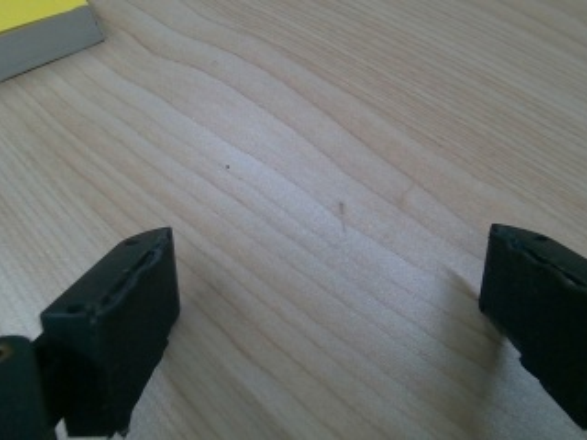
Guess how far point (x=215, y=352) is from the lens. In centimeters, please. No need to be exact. Depth: 10 cm.
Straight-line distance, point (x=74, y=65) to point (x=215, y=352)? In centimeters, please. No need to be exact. Just about 12 cm.
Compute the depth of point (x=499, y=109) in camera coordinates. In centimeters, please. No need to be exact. I'd say 14 cm.
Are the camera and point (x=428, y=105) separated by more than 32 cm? nope
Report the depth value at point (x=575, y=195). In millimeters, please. It's roughly 119 mm from the lens.
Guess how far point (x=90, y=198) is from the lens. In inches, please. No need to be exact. 5 in, roughly.
